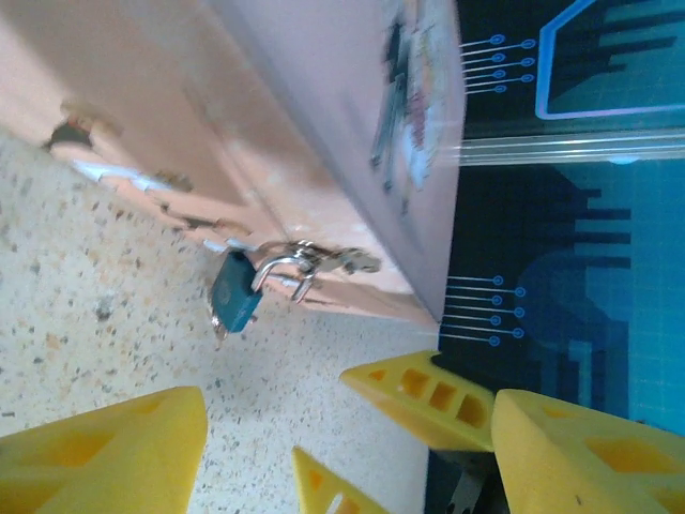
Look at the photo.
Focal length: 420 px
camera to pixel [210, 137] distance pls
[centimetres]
9.4
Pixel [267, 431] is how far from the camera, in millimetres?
234
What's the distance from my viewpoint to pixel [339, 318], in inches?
12.7
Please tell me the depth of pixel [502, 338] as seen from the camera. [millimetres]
741
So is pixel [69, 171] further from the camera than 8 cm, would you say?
Yes
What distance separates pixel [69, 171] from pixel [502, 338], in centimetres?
73.8
